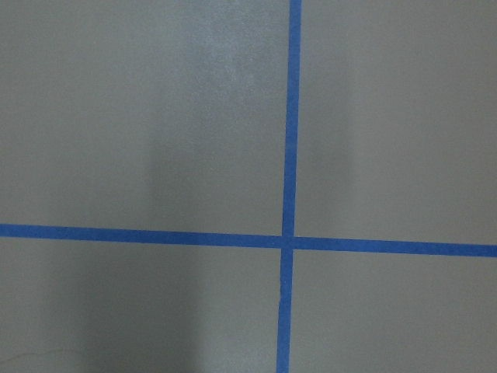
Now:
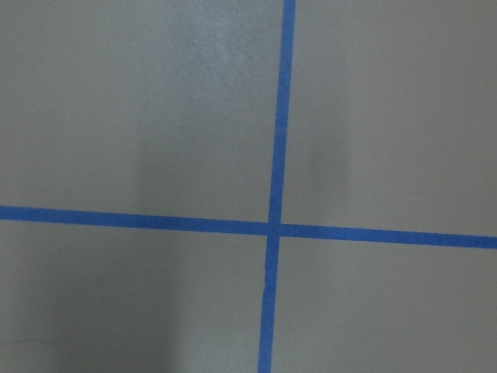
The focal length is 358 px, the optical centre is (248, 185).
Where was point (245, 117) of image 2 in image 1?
[257, 135]
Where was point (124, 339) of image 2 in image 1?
[148, 350]
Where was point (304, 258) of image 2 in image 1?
[317, 269]
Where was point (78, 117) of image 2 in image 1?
[99, 141]
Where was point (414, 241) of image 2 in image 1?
[425, 250]
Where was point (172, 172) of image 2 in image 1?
[189, 190]
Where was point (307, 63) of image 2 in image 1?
[316, 80]
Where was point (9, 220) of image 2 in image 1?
[39, 239]
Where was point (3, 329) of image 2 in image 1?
[36, 340]
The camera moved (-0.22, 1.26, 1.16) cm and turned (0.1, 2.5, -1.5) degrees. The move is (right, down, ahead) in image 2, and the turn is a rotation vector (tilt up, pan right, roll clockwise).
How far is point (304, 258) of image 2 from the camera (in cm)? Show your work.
In image 1: (317, 269)
Lens distortion: small
Corrected for the turn = (317, 269) rotated by (-0.1, -2.5, 1.5) degrees = (299, 271)
Parallax in y = 271 - 258 = 13 px
Pixels from centre = 271 - 185 = 86 px
Depth = (focal length * move down - pixels from centre * move ahead) / parallax = (358 * 1.26 - 86 * 1.16) / 13 = (451.08 - 99.76) / 13 = 351.32 / 13 = 27.0 cm
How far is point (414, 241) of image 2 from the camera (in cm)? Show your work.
In image 1: (425, 250)
Lens distortion: small
Corrected for the turn = (425, 250) rotated by (-0.1, -2.5, 1.5) degrees = (404, 254)
Parallax in y = 254 - 241 = 13 px
Pixels from centre = 254 - 185 = 69 px
Depth = (focal length * move down - pixels from centre * move ahead) / parallax = (358 * 1.26 - 69 * 1.16) / 13 = (451.08 - 80.04) / 13 = 371.04 / 13 = 28.5 cm
